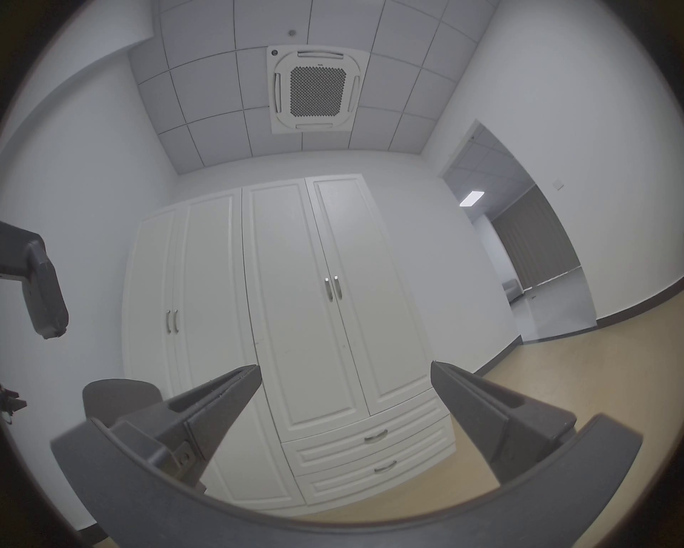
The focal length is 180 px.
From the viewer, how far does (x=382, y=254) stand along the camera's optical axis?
0.973 metres

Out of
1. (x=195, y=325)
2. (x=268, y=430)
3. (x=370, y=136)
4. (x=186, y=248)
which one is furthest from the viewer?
(x=370, y=136)

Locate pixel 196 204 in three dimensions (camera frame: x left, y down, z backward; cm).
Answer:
(87.9, -42.1, -89.8)

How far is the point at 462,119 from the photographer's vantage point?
1.591 metres

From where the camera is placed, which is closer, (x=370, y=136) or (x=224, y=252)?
(x=224, y=252)

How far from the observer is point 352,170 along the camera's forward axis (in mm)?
1988

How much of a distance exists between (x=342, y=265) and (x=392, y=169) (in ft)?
6.253

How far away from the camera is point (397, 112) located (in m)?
1.753

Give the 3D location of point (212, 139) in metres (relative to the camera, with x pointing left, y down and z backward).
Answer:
(1.370, -1.418, -1.427)

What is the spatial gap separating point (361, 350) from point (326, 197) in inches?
33.53

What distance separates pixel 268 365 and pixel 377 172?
2229 millimetres

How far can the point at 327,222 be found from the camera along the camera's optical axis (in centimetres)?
98.7

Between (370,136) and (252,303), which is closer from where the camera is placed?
(252,303)

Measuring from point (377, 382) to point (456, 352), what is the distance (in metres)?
1.109

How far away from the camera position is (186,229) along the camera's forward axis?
0.833m

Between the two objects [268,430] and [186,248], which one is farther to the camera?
[186,248]

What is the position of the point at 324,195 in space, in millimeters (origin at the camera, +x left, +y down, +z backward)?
(99, -467, -1054)

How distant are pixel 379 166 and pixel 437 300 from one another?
1741 millimetres

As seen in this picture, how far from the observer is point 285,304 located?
79.6cm

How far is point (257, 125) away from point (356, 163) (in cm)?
121.0

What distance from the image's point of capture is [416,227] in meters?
1.812

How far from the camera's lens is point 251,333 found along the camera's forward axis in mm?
726

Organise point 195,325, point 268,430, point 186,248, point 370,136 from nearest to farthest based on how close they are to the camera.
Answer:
1. point 268,430
2. point 195,325
3. point 186,248
4. point 370,136
